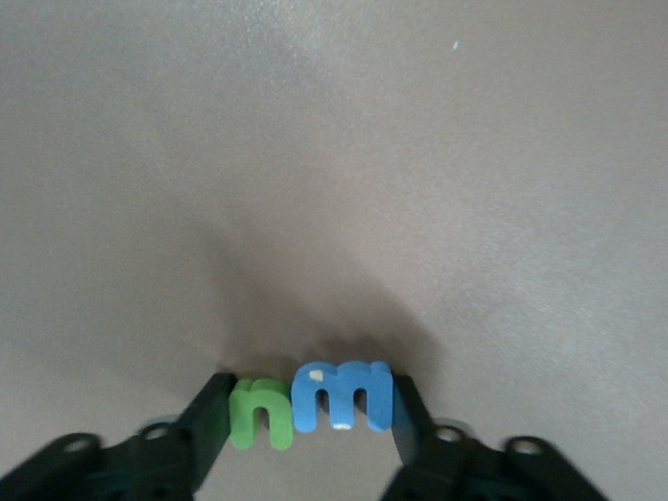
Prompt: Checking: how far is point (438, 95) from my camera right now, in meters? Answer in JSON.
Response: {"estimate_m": 0.131}

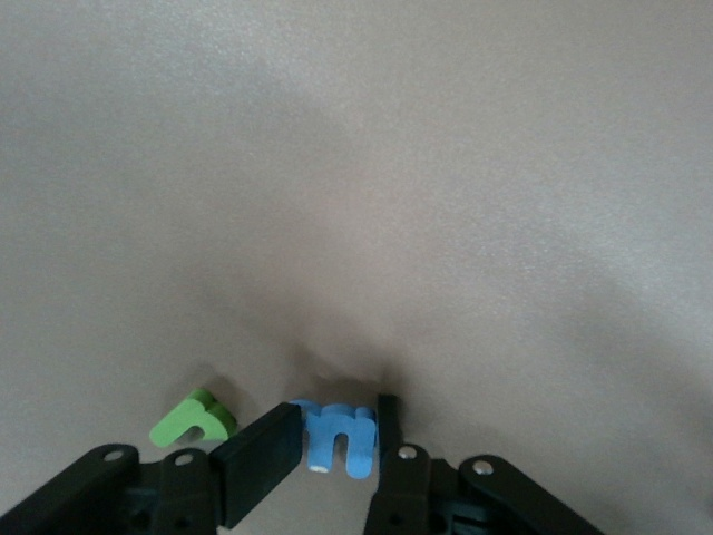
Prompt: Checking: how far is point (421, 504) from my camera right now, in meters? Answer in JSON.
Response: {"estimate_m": 0.090}

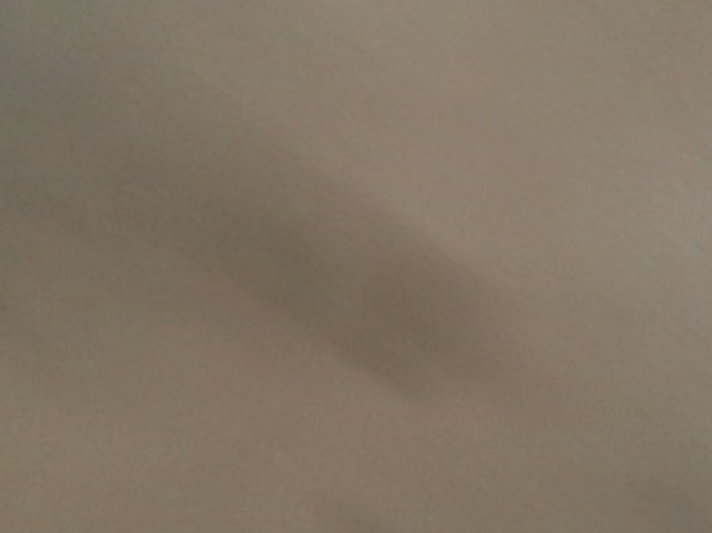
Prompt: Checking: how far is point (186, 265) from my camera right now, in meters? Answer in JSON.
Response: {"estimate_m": 0.233}

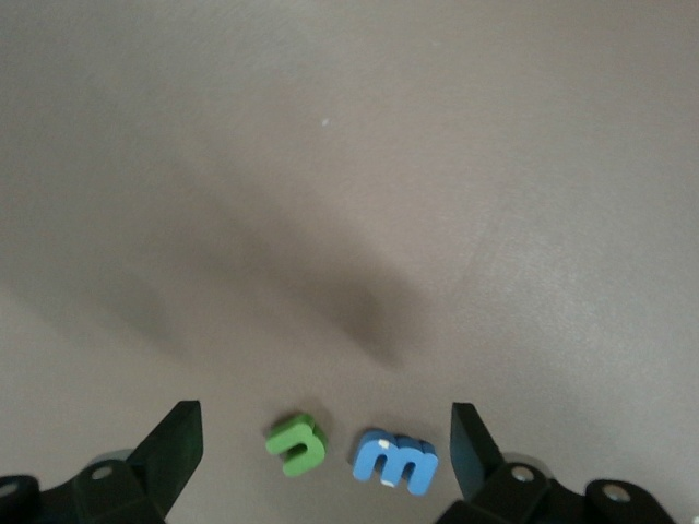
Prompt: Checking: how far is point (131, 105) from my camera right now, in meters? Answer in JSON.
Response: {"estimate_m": 0.166}

